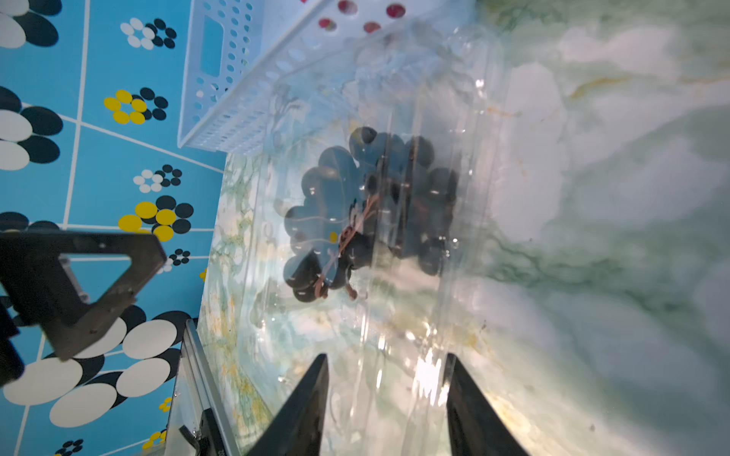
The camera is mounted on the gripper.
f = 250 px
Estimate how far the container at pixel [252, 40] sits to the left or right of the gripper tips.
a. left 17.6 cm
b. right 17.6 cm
a. left 17.6 cm
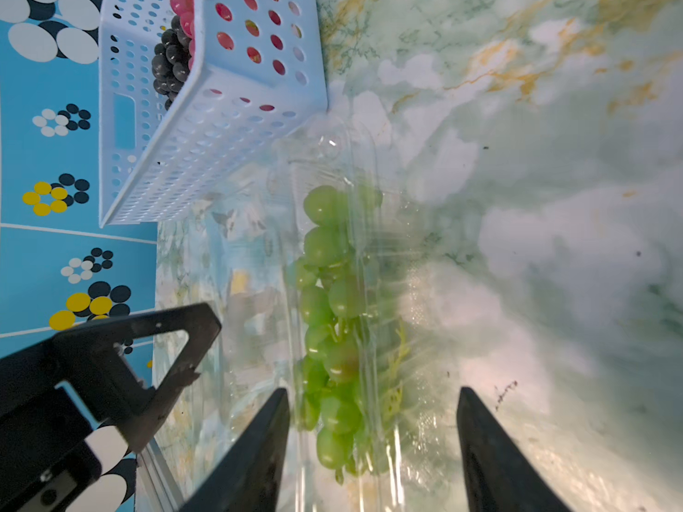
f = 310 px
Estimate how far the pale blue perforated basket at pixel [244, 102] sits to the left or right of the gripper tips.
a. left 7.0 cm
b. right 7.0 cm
a. left 7.0 cm
